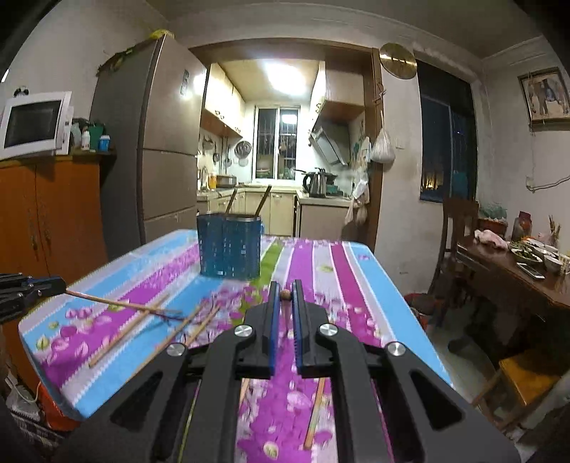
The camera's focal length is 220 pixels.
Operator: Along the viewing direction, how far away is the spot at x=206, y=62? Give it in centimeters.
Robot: Its depth is about 147.1 cm.
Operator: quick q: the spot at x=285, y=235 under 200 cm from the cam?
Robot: no
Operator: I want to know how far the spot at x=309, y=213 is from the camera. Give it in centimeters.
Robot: 184.4 cm, roughly.
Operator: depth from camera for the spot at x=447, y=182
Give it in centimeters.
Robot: 154.4 cm from the camera.
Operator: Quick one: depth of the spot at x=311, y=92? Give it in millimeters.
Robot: Roughly 2832 mm.
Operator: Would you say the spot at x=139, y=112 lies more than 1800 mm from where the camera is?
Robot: no
